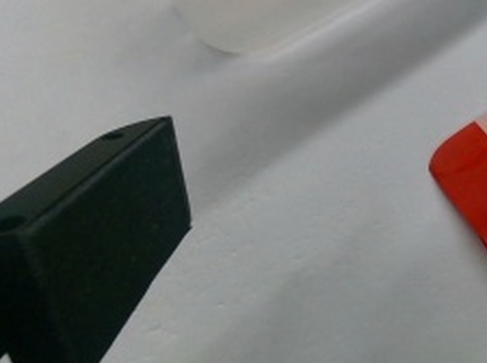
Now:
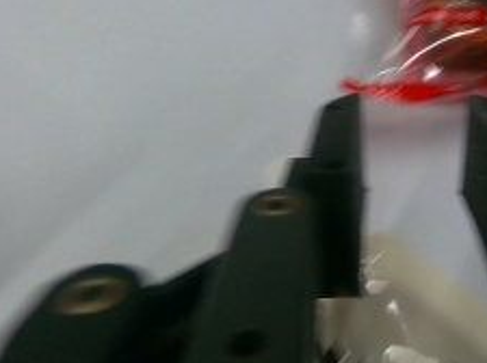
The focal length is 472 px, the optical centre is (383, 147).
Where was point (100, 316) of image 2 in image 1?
on the gripper
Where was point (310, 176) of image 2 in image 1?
on the gripper
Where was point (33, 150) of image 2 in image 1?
out of view
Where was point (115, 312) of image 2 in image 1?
on the gripper
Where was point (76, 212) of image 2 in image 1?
out of view
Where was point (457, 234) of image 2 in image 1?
out of view
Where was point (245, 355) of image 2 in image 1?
on the gripper
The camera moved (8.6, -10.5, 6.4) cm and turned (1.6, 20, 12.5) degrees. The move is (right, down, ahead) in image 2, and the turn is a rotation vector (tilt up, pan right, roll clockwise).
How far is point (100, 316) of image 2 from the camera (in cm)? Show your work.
In image 1: it moves with the camera, so can't triangulate
Estimated depth ≈ 5.8 cm
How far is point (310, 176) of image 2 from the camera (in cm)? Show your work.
In image 1: it moves with the camera, so can't triangulate
Estimated depth ≈ 8.2 cm
